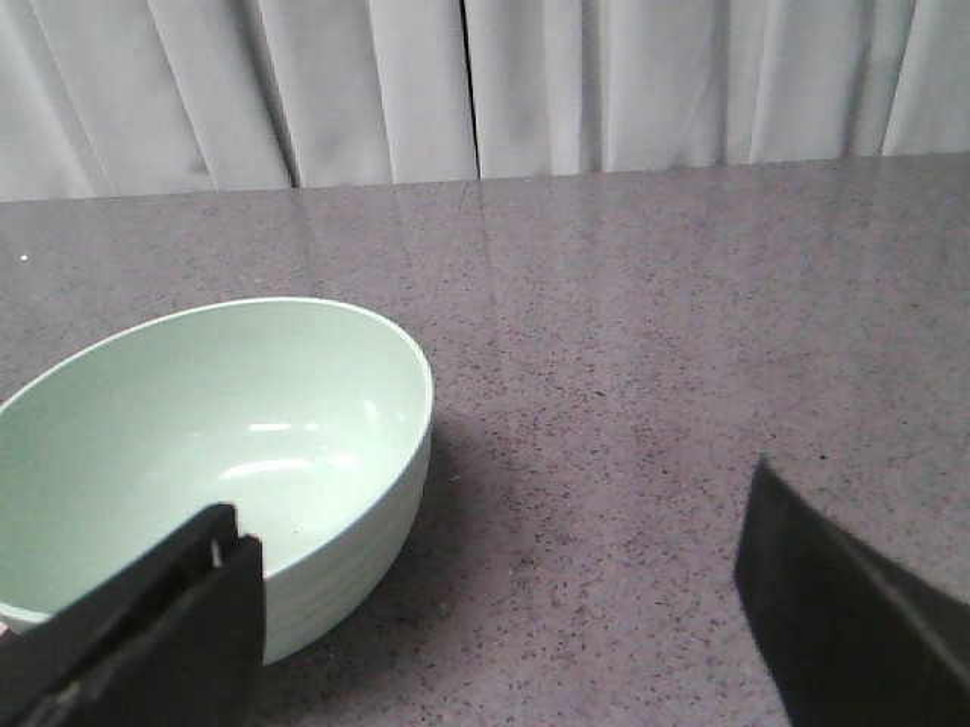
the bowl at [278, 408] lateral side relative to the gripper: left
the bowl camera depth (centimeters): 41.5
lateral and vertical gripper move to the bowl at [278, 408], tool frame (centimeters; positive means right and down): (-11.7, 10.7)
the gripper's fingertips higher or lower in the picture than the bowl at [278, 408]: lower
